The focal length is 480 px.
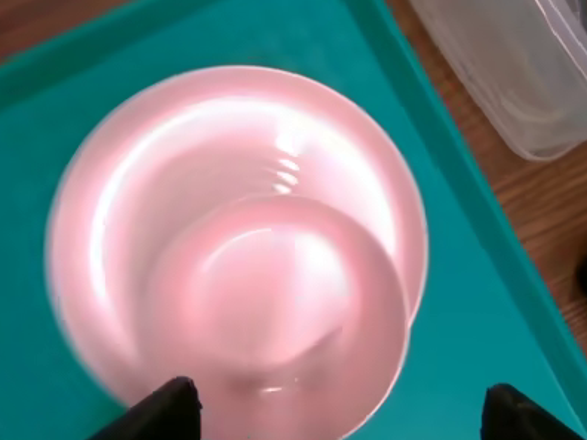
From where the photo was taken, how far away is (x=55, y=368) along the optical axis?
25.8 centimetres

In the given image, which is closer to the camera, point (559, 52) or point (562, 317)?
point (559, 52)

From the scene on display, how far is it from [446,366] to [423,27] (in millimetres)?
201

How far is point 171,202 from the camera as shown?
0.259 metres

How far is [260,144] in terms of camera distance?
26.1 centimetres

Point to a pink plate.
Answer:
(150, 172)

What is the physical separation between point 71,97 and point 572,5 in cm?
29.8

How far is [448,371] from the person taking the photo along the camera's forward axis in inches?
10.70

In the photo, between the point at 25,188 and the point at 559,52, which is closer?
the point at 559,52

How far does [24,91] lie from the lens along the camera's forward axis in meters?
0.260

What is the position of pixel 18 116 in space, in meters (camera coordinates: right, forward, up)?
(-0.140, 0.263, 0.053)

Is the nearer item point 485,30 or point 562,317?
point 485,30

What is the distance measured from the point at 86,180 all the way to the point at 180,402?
18.4cm

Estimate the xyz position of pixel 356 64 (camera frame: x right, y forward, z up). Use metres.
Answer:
(0.037, 0.277, 0.090)

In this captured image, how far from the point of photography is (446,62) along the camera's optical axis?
0.927 ft

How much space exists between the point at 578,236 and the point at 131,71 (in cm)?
27.9

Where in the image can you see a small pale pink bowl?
(276, 313)

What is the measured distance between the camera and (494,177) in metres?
0.282

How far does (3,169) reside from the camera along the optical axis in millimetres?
261
